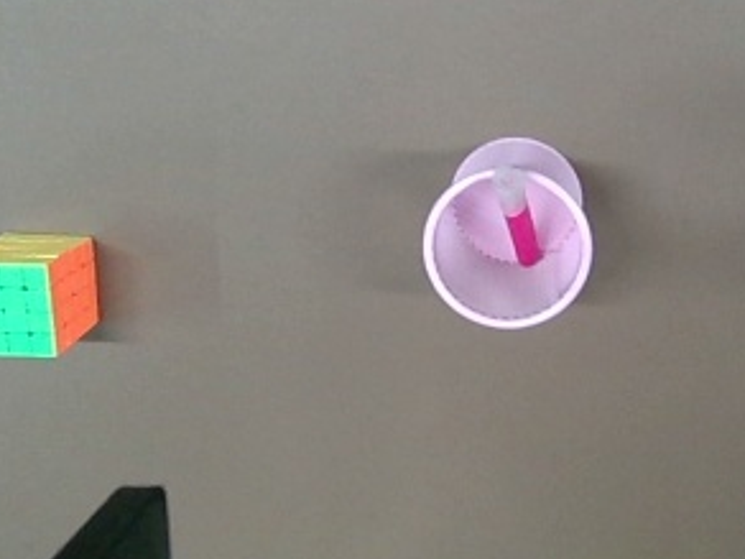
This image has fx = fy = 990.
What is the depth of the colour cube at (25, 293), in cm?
63.6
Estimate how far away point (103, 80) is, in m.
0.615
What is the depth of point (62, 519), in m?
0.689
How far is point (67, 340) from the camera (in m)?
0.609
